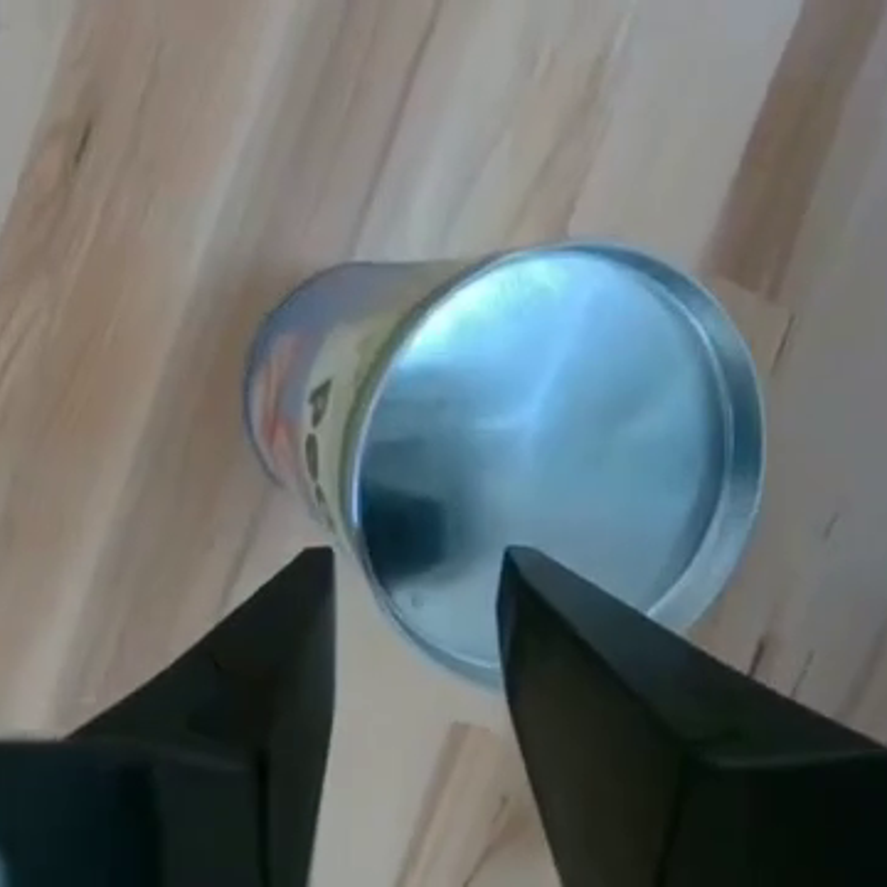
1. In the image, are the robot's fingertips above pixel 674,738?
Yes.
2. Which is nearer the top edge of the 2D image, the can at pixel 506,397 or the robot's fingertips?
The can at pixel 506,397 is nearer the top of the 2D image than the robot's fingertips.
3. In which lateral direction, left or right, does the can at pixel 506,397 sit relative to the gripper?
Going by the photo, right.
